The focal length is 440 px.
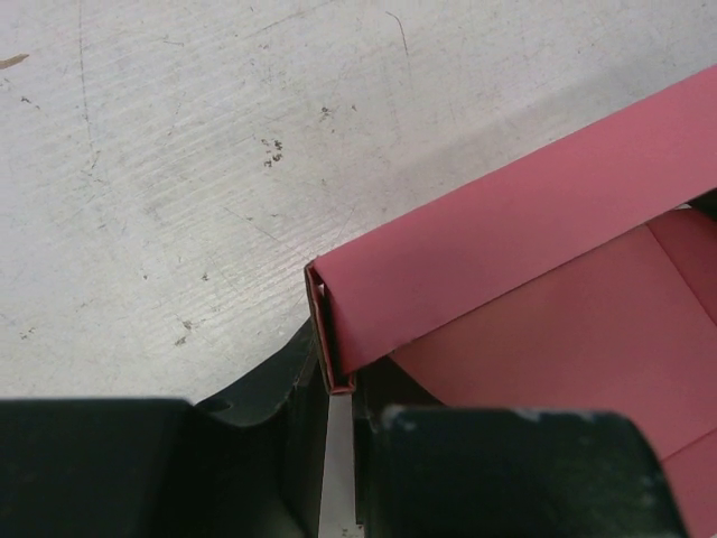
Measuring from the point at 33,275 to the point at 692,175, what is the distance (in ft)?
0.698

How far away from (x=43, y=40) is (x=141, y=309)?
116 mm

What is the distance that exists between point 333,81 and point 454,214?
0.371 feet

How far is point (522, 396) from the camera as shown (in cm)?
16.2

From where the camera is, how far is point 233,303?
17.0 cm

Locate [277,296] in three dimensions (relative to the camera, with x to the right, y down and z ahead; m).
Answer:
(-0.031, 0.009, 0.171)

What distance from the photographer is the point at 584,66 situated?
181 millimetres

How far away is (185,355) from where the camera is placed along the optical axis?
0.552ft

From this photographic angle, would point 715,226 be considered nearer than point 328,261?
No

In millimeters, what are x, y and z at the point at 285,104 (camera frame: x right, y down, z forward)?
(-29, -68, 177)

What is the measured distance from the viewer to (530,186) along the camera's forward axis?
0.304 ft

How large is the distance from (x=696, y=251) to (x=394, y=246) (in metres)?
0.146

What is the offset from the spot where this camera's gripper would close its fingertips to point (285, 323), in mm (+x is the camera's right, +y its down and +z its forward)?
(-22, 2, 21)

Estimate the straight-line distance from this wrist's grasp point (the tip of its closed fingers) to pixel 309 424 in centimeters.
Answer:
5.9

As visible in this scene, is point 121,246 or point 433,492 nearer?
point 433,492

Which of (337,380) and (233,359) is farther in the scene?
(233,359)

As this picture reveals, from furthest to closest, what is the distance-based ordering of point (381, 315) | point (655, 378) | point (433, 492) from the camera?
point (655, 378)
point (381, 315)
point (433, 492)

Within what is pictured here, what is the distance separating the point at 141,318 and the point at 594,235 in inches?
6.12

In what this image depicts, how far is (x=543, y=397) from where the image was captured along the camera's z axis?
161mm

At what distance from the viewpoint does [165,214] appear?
0.172 metres

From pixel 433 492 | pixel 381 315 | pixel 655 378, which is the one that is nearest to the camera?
pixel 433 492

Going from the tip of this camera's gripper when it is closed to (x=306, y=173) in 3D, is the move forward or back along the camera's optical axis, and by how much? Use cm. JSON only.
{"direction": "forward", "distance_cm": 2.5}

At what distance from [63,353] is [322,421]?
11.4 centimetres

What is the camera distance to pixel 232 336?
169mm

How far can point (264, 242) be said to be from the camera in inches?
6.79

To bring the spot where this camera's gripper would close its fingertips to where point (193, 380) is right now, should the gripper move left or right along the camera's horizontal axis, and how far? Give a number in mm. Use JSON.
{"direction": "left", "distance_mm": 57}

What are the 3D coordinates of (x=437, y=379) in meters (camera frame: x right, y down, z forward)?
(0.030, 0.039, 0.164)
